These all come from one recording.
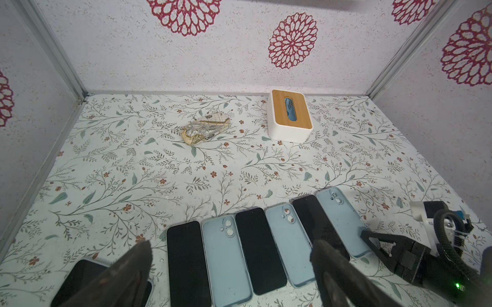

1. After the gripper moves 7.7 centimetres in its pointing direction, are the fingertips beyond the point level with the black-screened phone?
no
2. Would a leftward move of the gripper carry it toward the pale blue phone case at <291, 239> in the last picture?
no
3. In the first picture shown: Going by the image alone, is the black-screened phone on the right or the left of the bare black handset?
left
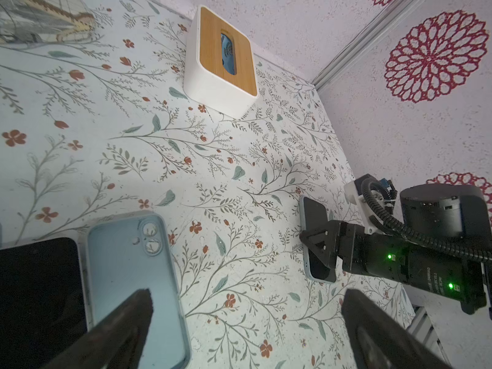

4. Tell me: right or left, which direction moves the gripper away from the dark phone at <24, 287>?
right
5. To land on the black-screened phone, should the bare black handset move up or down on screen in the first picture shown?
down
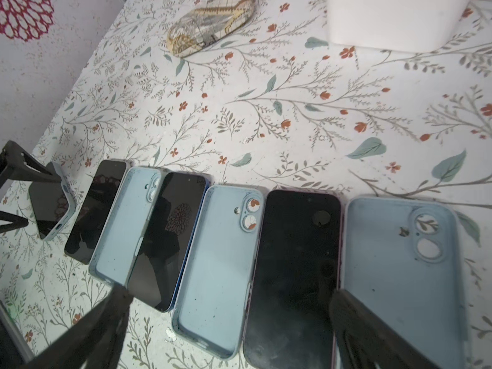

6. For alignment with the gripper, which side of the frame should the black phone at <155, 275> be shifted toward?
right
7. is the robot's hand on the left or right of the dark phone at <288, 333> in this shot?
left
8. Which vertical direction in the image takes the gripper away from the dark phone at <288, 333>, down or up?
up
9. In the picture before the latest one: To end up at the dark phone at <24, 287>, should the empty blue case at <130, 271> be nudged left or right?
left
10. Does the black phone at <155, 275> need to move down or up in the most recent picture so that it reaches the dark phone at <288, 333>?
down
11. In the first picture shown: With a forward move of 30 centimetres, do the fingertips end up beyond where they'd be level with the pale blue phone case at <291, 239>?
yes
